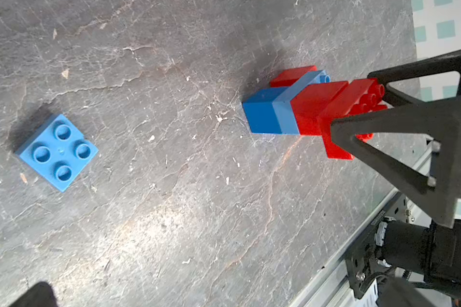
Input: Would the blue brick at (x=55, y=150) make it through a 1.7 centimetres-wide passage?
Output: no
